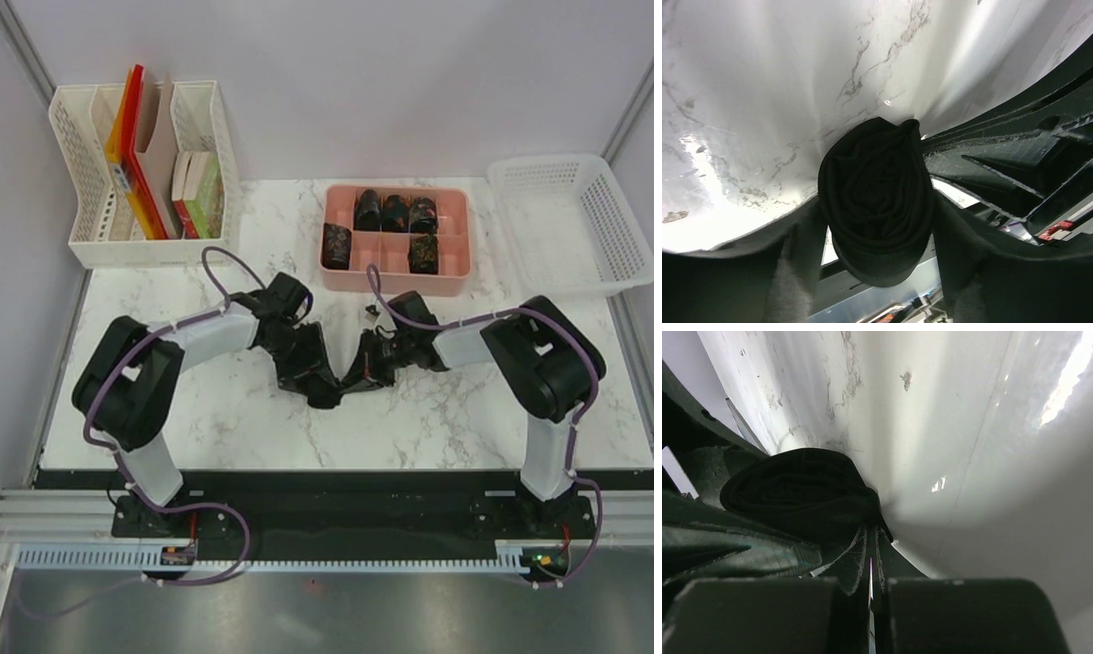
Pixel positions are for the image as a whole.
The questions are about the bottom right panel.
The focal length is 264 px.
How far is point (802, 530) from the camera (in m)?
0.13
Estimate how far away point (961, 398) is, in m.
0.06
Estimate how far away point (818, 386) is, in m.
0.13
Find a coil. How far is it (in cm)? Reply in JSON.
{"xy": [797, 492], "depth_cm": 14.0}
